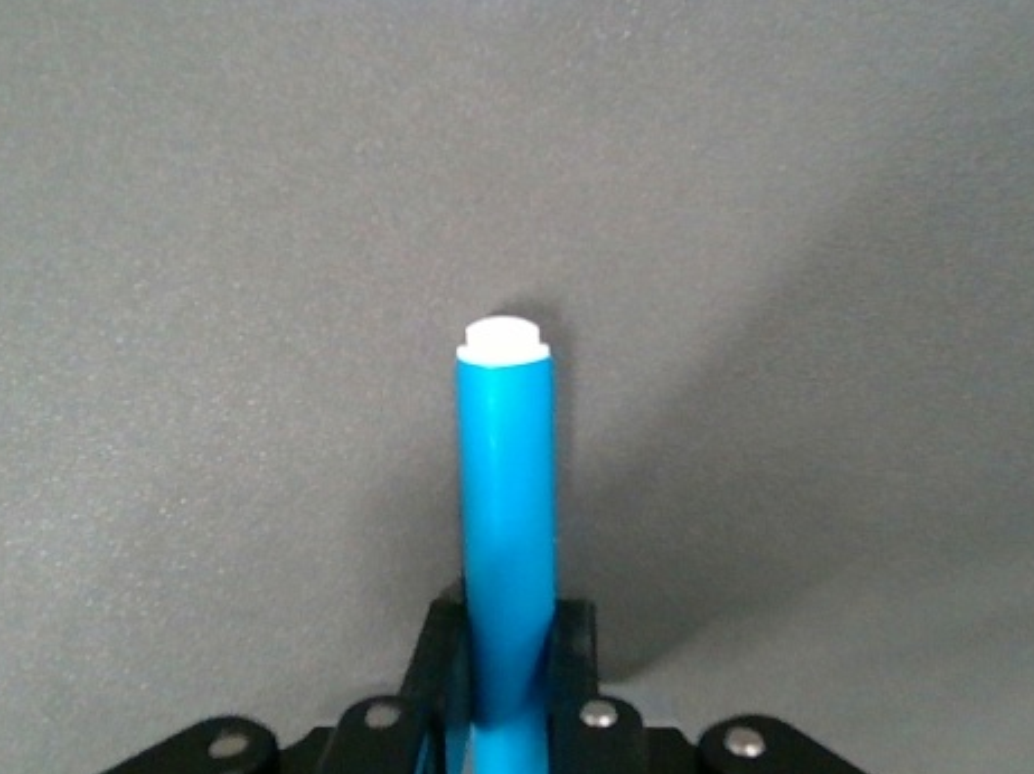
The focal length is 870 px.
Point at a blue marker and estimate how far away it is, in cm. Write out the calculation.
Pixel: (506, 367)
Opposite edges: (468, 604), (553, 603)
Size in pixels = √((553 - 468)² + (604 - 603)²) = 85 px
Physical size ≈ 1.4 cm
Depth = focal length · physical size / size in pixels = 870 · 1.4 / 85 = 14.3 cm
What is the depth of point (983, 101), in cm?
14.1
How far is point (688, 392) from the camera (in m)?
0.15
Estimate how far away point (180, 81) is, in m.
0.14
